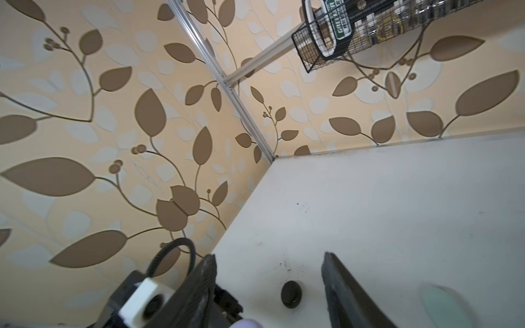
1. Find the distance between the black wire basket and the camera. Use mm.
369 millimeters
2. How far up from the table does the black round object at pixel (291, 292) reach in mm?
20 millimeters
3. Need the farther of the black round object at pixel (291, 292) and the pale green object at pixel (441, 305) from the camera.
the black round object
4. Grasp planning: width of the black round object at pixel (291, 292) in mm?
46 millimeters
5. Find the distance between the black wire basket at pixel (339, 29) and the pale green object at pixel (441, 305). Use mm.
470 millimeters
